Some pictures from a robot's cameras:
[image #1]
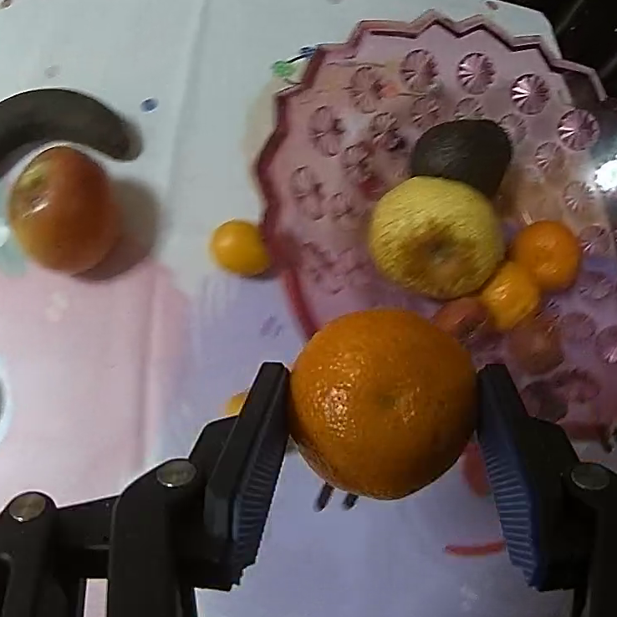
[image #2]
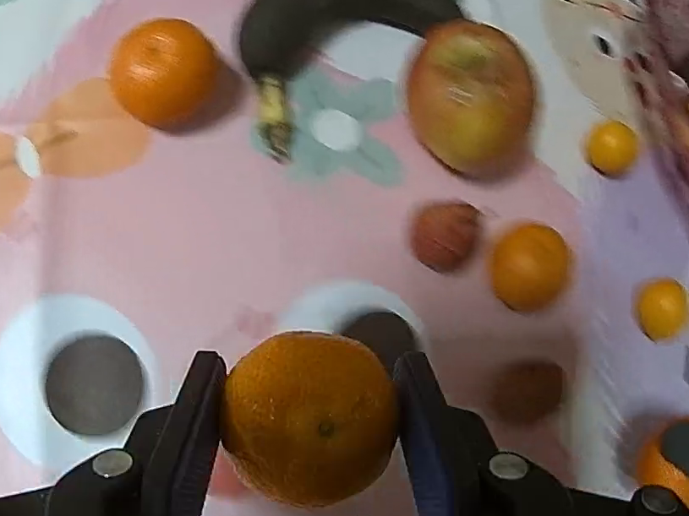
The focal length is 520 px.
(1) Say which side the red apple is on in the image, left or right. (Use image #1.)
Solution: left
